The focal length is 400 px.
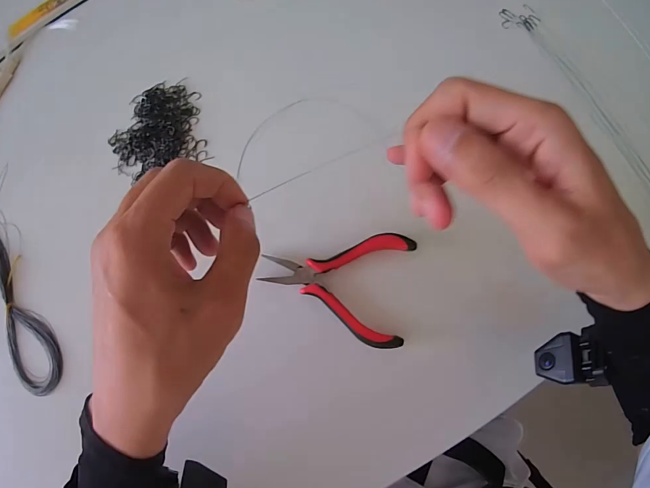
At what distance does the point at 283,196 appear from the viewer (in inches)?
12.25

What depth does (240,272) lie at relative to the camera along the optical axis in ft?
0.61

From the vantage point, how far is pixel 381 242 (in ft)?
1.00

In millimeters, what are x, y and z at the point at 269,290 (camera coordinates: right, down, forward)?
(-42, 34, 300)

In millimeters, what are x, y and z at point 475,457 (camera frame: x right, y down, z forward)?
(186, 252, 413)

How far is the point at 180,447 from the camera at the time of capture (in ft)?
0.92

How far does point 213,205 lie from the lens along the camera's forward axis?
0.21 meters

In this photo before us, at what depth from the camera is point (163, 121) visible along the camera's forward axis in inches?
12.59

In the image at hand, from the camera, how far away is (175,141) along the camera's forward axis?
31.8 centimetres

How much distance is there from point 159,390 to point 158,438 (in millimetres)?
29

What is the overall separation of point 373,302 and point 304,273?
2.20 inches

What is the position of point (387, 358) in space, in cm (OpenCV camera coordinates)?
(4.8, 8.6, 29.6)

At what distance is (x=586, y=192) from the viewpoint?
0.13 metres

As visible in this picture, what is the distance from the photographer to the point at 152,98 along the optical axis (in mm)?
326
